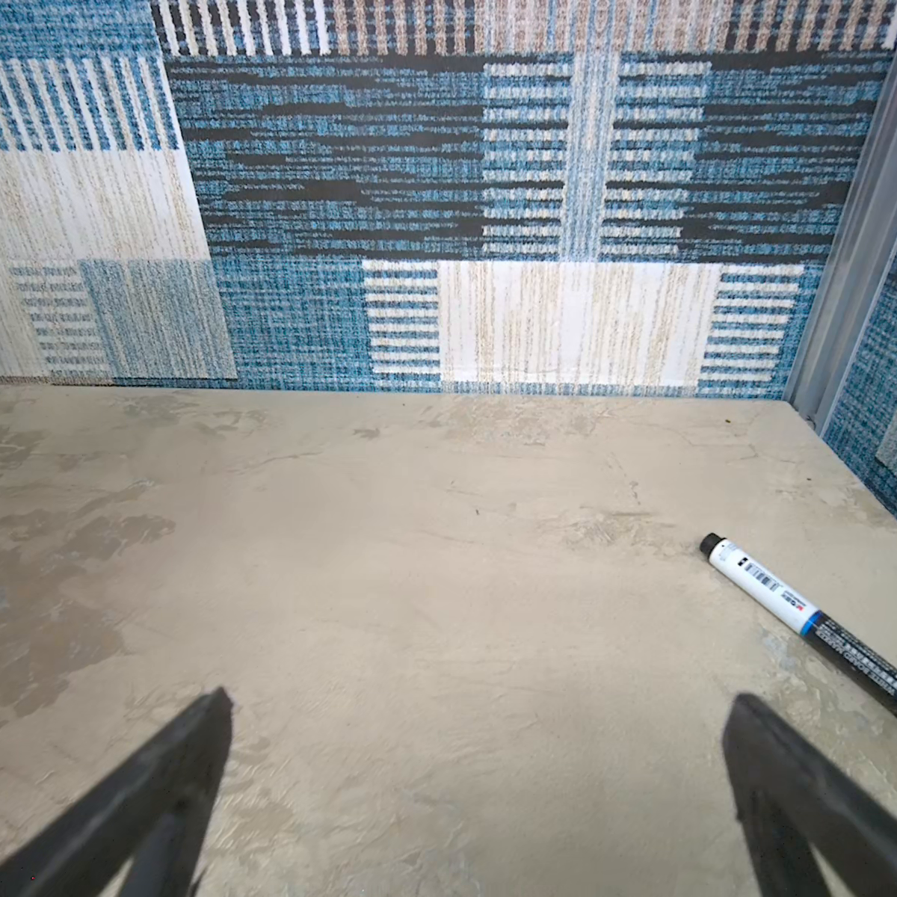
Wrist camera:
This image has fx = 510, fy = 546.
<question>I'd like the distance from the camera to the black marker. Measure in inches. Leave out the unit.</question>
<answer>9.2</answer>
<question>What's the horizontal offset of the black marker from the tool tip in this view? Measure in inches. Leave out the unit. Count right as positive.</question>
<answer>7.0</answer>
